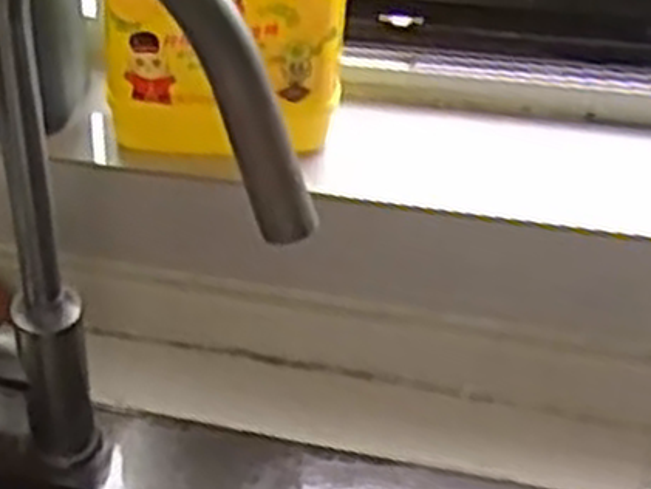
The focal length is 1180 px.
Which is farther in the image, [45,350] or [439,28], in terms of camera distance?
[439,28]

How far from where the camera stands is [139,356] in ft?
2.774

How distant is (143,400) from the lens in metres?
0.814

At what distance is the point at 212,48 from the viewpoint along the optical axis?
0.452 metres

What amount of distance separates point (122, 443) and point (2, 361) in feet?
0.365

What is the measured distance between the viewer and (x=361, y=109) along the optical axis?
81.0cm

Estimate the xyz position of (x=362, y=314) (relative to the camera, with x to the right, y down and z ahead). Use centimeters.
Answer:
(2.2, 4.7, 83.4)

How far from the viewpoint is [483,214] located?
811 mm

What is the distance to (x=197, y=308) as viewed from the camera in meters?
0.841

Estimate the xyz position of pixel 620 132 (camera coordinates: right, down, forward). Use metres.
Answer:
(0.186, -0.075, 0.833)

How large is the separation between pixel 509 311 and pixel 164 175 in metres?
0.239

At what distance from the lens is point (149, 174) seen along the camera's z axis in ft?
2.571

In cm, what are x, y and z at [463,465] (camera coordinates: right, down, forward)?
(7.9, 13.4, 78.3)

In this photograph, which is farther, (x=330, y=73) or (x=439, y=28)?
(x=439, y=28)

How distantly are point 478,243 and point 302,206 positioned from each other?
35.1 cm

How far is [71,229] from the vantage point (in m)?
0.798

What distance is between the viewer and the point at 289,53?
0.715 metres

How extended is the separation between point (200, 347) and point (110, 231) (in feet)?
0.365

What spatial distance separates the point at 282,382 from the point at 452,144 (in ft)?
0.654

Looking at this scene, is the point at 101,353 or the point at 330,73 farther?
the point at 101,353

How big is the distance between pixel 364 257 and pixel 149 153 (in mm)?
161
